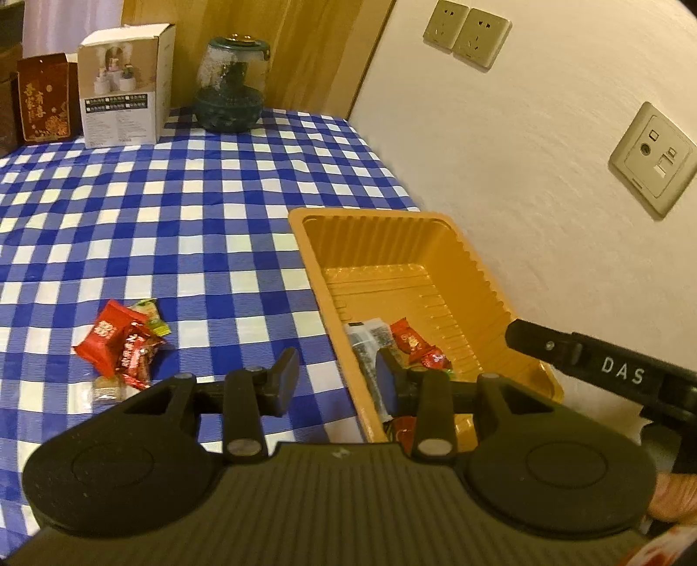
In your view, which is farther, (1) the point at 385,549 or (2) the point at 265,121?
(2) the point at 265,121

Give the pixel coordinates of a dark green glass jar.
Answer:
[231,87]

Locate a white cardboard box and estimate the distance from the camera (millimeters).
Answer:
[124,87], 336 millimeters

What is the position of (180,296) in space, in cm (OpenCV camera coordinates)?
(-15.2, 2.0, 28.6)

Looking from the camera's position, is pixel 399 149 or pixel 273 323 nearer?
pixel 273 323

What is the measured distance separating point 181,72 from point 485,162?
0.542 meters

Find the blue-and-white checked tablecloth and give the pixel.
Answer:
[183, 209]

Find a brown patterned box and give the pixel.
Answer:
(44, 100)

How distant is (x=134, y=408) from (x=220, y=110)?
1.685 feet

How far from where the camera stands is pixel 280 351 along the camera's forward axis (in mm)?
282

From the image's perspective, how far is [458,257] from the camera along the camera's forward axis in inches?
14.65

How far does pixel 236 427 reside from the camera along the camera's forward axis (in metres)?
0.067

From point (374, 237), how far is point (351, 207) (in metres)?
0.113

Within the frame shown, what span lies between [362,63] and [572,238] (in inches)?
21.47

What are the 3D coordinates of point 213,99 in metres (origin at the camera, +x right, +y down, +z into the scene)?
(-0.202, -0.284, 0.442)

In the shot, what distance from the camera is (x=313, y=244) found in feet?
1.101

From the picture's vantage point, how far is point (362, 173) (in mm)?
534

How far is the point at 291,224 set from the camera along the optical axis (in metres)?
0.299

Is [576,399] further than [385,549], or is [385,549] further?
[576,399]

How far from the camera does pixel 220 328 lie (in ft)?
0.913

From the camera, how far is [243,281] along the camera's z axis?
0.321 metres
